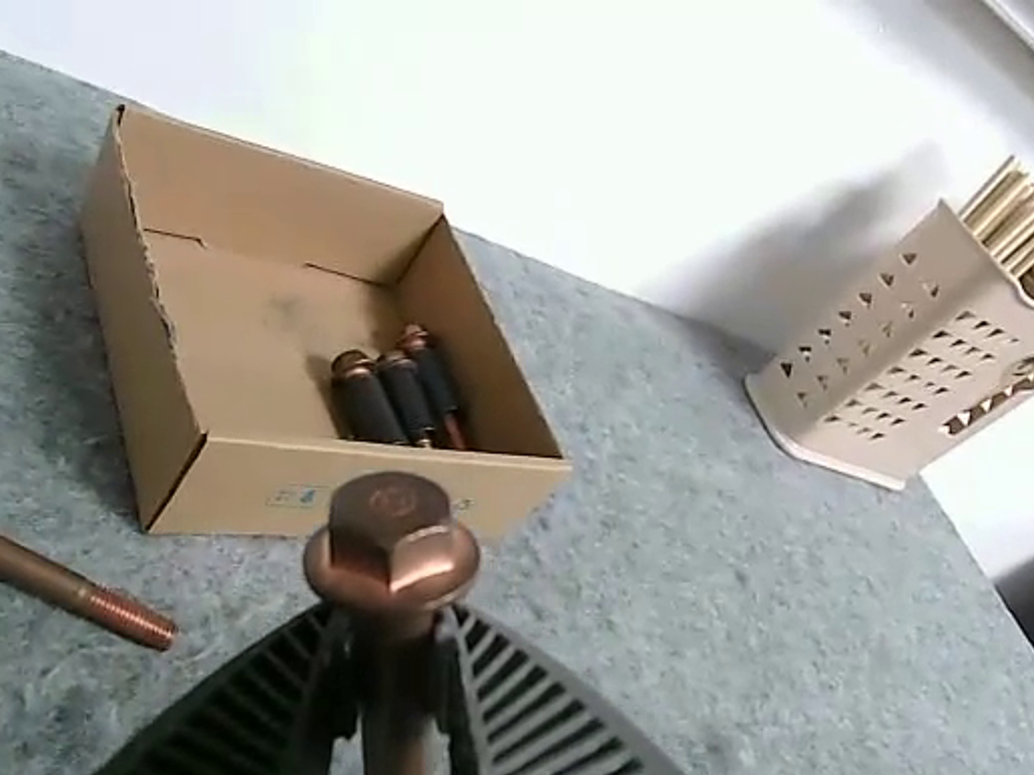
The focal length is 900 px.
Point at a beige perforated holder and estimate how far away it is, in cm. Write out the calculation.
Pixel: (936, 346)
Edges: (808, 461), (1011, 279)
Span in the image = √((1011 - 808)² + (461 - 279)²) = 273 px
Physical span ≈ 15.7 cm
Depth = focal length · physical span / span in the image = 900 · 15.7 / 273 = 51.8 cm
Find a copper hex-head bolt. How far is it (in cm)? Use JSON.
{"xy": [392, 557], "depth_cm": 10.0}
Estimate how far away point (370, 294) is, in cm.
43.1
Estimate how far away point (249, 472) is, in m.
0.27
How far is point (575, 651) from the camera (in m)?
0.36
